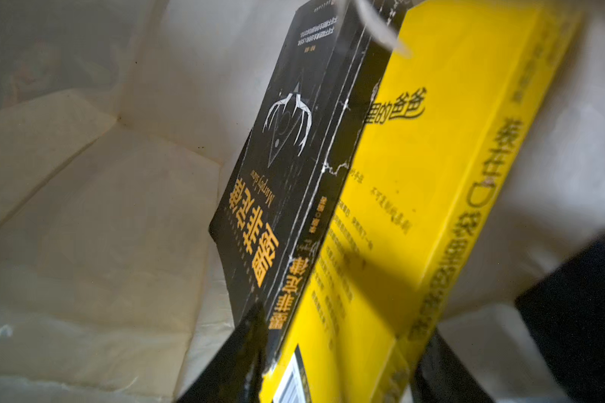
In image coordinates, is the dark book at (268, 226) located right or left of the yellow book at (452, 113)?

Left.

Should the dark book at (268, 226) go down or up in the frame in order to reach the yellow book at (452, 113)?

Up.

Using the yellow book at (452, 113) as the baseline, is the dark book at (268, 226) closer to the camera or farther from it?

Farther.

